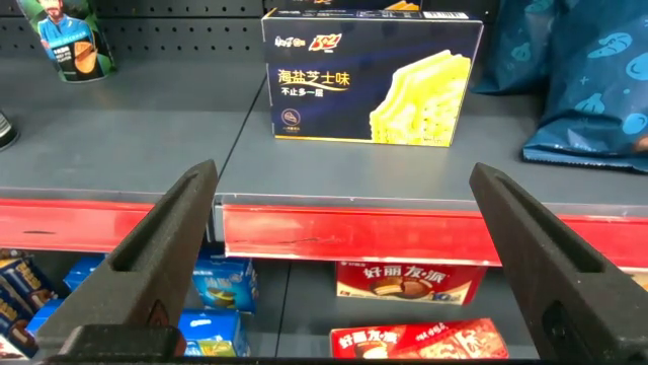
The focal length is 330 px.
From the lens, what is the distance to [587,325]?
2.64 inches

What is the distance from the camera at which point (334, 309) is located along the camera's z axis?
0.616 meters

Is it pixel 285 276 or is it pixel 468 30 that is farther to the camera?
pixel 285 276

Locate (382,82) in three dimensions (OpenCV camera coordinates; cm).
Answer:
(5.0, -8.3, 27.4)

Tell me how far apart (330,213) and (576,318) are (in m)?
0.182

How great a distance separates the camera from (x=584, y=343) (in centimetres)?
6.8

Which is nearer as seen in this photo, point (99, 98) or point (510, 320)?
point (99, 98)

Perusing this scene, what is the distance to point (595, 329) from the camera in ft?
0.213

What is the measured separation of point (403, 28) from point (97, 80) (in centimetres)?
41.4

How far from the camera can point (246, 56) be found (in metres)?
0.502

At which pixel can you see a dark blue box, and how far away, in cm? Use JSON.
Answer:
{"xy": [370, 82], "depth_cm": 27.5}

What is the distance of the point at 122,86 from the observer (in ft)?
1.386

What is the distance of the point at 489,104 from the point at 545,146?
4.29 inches

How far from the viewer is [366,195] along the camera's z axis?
25.1 centimetres

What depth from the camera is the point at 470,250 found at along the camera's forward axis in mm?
248

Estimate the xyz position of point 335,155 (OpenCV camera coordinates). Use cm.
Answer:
(1.2, -2.3, 29.5)

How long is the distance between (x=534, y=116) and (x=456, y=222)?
188 millimetres

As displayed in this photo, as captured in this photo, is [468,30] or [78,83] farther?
[78,83]
